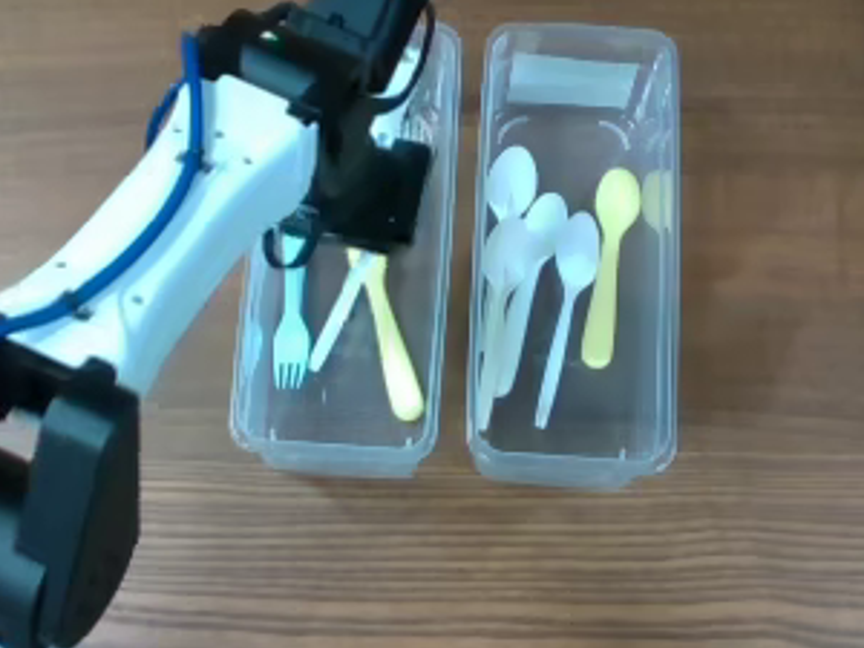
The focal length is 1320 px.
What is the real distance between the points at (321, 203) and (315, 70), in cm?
14.3
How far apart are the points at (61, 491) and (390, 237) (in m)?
0.34
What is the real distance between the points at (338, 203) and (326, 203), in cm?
0.7
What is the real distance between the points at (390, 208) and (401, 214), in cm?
0.8
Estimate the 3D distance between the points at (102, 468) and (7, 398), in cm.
6.9
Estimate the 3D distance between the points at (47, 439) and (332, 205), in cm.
31.2
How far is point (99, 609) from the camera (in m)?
0.54
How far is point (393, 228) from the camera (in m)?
0.77
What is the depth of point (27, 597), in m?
0.50
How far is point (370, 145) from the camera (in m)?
0.73
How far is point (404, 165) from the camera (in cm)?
77.7
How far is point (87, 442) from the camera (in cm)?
46.3
